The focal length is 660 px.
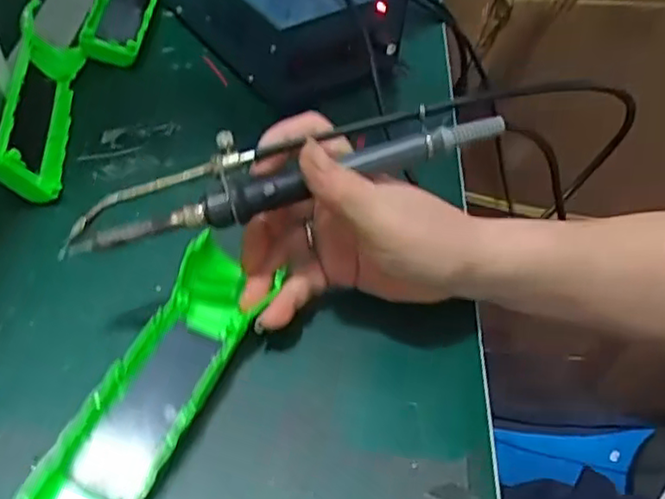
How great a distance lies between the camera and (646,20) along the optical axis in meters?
0.579

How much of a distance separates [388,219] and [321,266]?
6.6 centimetres

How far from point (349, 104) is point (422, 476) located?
0.974ft

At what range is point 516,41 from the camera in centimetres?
60.4

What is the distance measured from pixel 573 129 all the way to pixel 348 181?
0.323 metres

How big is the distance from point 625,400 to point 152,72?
85.8 centimetres

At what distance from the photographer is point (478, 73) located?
0.638 metres

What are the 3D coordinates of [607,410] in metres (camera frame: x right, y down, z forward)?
(0.432, 0.253, 1.045)

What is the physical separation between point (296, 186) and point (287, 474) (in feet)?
0.446

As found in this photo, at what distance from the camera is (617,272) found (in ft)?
1.157

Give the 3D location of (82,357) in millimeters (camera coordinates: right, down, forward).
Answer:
(-130, 56, 337)

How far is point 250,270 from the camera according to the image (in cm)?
33.4

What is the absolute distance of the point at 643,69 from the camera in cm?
61.2

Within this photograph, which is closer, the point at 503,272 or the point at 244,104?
the point at 503,272

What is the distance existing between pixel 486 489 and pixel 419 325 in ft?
0.302

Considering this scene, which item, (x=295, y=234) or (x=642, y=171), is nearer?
(x=295, y=234)

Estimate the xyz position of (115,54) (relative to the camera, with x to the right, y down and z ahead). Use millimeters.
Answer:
(-167, -149, 498)

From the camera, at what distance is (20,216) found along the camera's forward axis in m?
0.395

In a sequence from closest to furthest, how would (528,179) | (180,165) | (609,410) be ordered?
(180,165) → (528,179) → (609,410)

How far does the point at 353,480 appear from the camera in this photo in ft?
1.014

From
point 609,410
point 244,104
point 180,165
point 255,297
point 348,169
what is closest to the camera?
point 348,169

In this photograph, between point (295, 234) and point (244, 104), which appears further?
point (244, 104)

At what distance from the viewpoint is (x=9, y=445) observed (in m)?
0.304
